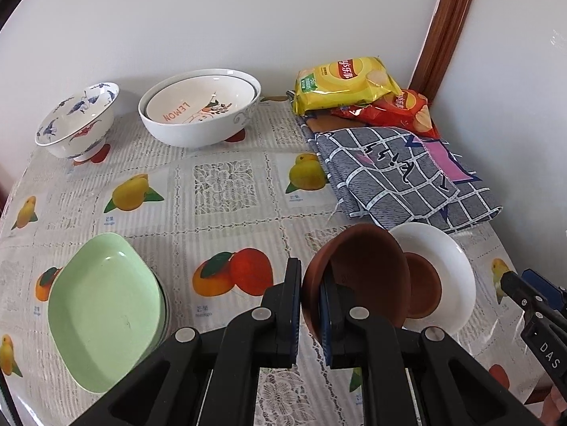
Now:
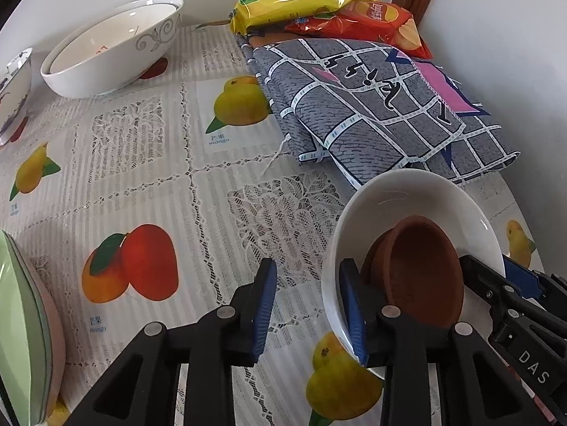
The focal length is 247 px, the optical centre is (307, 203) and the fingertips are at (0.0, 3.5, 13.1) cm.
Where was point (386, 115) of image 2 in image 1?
[403, 188]
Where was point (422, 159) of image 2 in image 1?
[425, 216]
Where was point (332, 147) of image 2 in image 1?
[371, 209]
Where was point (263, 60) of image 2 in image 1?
[325, 146]
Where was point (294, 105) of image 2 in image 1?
[347, 182]
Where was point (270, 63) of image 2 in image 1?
[330, 149]
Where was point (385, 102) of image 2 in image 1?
[403, 177]
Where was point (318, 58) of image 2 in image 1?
[360, 146]
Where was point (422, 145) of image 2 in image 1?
[426, 207]
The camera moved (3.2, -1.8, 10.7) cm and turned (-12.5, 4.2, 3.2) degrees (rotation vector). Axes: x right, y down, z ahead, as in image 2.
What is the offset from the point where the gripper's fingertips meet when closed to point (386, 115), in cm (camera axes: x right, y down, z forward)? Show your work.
Match in image 1: (403, 188)
Lens distortion: too large to triangulate
Depth ~ 19.2 cm
Right of the camera ~ 6.7 cm
Down from the camera ~ -7.4 cm
Offset = (right, down, depth) - fingertips = (6.7, -7.4, 19.2) - (0.0, 3.5, 13.1) = (6.7, -10.9, 6.1) cm
Between the fingers? no
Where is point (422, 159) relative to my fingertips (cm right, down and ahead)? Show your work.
Match in image 1: (425, 216)
Lens distortion: too large to triangulate
Depth ~ 18.2 cm
Right of the camera ~ 9.3 cm
Down from the camera ~ -3.6 cm
Offset = (right, down, depth) - fingertips = (9.3, -3.6, 18.2) - (0.0, 3.5, 13.1) = (9.3, -7.1, 5.1) cm
Between the fingers? no
